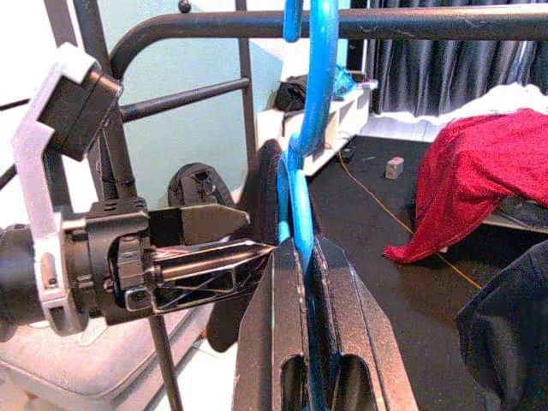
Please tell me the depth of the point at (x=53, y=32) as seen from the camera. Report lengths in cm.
95.5 cm
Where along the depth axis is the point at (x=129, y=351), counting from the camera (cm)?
73.8 cm
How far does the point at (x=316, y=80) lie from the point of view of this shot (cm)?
8.5 cm
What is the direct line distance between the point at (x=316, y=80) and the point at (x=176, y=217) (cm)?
13.6 cm
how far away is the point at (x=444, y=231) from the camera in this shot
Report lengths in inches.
49.6 in
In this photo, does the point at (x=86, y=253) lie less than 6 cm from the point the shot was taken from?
no
